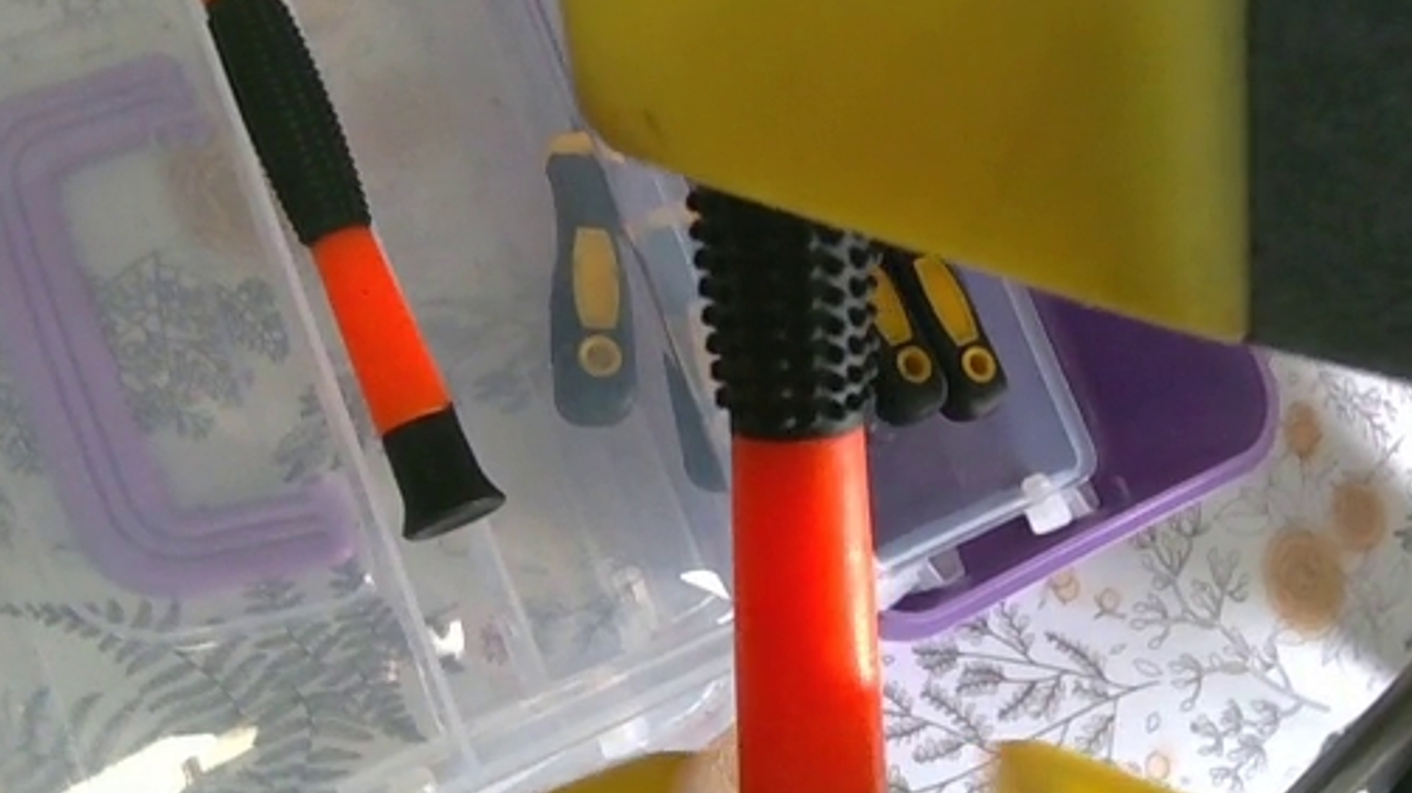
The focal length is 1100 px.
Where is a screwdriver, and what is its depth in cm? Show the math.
Location: (288, 111)
Edges: (250, 141), (332, 110)
Apparent size = sqrt((332 - 250)^2 + (141 - 110)^2) = 88 px
Real size ≈ 1.3 cm
Depth = focal length * real size / apparent size = 1100 * 1.3 / 88 = 16.2 cm
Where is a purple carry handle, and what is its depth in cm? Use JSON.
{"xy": [18, 153], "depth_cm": 25.7}
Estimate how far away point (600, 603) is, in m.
0.290
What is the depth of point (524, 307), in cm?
30.0
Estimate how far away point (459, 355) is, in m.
0.289
